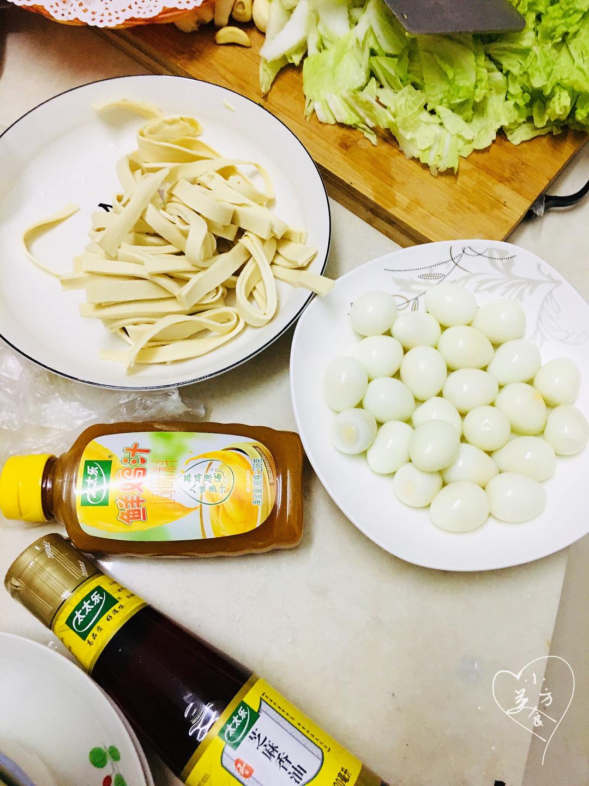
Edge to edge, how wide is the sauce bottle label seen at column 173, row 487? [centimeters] 4.8 cm
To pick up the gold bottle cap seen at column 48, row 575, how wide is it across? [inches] 1.3 in
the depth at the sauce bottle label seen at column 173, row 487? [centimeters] 33.8 cm
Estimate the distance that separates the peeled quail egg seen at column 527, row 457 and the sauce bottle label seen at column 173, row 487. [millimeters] 161 mm
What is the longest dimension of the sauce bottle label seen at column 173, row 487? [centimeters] 8.8 cm
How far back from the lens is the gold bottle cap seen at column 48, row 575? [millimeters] 333 mm
